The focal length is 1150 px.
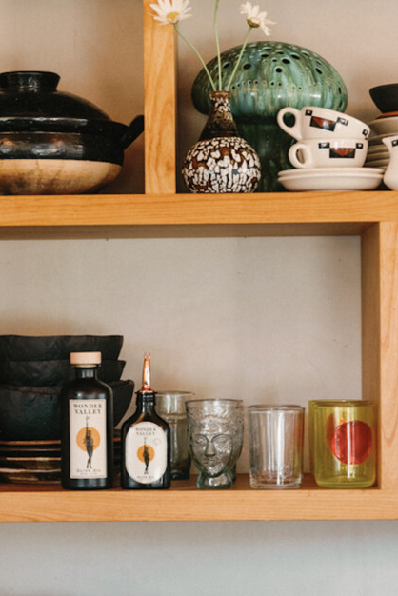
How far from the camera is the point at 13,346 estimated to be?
174cm

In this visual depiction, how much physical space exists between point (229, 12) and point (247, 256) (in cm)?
41

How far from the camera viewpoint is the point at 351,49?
1941mm

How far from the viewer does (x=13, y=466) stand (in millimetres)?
1737

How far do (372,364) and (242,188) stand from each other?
340 mm

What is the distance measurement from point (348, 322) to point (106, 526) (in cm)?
52

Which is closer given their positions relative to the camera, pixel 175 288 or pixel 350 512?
pixel 350 512

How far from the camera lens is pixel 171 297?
193 cm

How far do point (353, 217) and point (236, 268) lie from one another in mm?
333

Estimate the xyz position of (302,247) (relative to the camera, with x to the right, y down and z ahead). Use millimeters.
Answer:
(172, -85, 1929)

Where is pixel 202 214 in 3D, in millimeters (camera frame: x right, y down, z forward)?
(5, -118, 1644)

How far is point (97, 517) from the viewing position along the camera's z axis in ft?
5.34

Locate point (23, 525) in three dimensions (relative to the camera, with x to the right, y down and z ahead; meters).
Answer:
(-0.29, 0.38, 1.90)

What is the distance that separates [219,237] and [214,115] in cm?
25

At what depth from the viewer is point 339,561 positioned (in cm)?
190

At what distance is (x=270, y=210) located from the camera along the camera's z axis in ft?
5.39

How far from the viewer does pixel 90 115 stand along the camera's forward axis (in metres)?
1.72

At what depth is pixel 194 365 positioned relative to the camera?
1922 mm

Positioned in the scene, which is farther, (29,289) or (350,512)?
(29,289)

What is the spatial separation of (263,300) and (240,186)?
312 mm

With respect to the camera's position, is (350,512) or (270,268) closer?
(350,512)
